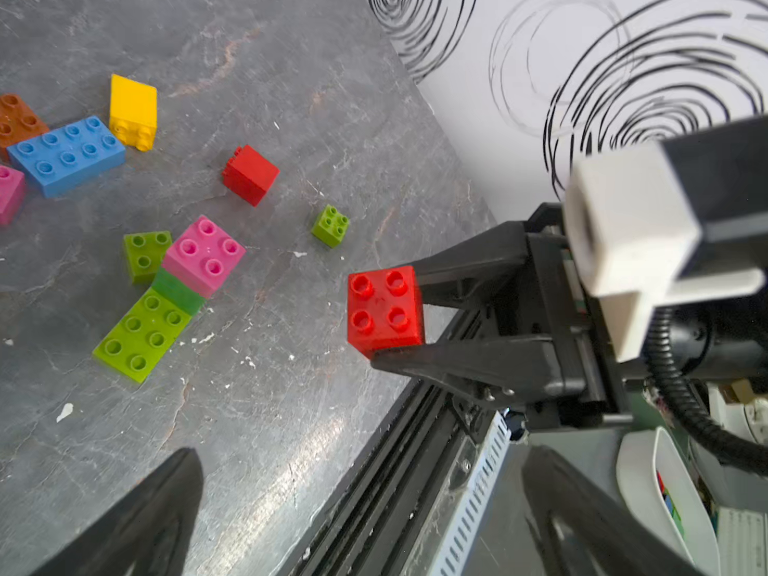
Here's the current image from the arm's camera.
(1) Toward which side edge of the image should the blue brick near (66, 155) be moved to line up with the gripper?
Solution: right
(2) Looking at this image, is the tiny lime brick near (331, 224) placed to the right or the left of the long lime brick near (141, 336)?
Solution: right
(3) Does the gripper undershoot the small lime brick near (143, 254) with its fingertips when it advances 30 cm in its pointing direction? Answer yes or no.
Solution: No
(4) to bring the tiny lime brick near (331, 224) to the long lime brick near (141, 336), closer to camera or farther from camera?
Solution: closer
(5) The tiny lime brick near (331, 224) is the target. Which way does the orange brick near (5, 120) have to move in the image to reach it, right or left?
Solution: right
